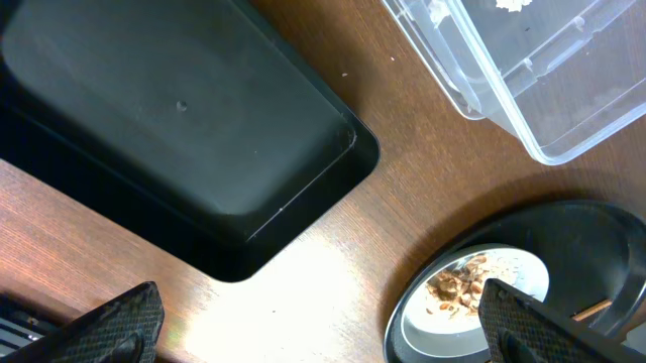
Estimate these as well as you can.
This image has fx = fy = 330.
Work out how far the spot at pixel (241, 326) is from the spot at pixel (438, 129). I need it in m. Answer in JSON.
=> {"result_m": 0.305}
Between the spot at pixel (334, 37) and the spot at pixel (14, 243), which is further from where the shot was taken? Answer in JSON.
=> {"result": "spot at pixel (14, 243)"}
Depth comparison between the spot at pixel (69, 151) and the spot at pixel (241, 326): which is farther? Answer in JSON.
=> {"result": "spot at pixel (241, 326)"}
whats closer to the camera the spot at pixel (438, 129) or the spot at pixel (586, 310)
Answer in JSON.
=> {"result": "spot at pixel (438, 129)"}
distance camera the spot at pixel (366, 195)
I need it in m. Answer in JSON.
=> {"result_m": 0.319}
